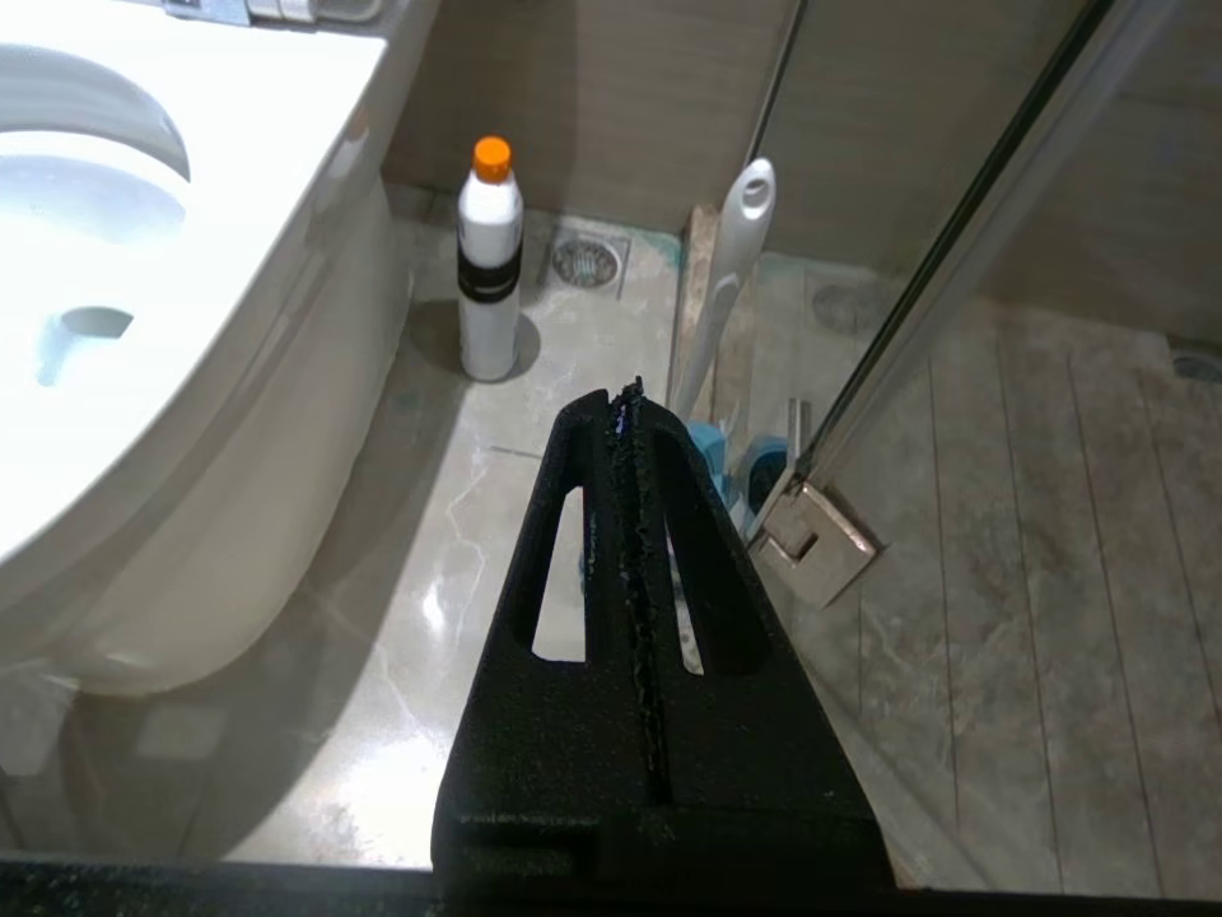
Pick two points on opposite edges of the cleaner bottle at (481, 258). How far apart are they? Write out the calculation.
True size ≈ 5.9 cm
Endpoints: (457, 258), (521, 258)
Size in the image = 521 − 457 = 64 px
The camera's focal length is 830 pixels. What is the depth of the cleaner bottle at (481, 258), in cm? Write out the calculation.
Depth = focal length × true size ÷ size in the image = 830 × 5.9 ÷ 64 = 76.5 cm
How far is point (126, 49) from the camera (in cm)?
51.7
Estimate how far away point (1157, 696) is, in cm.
73.5
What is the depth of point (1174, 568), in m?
0.803
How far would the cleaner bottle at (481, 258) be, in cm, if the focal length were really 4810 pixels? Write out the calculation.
Depth = focal length × true size ÷ size in the image = 4810 × 5.9 ÷ 64 = 443.4 cm
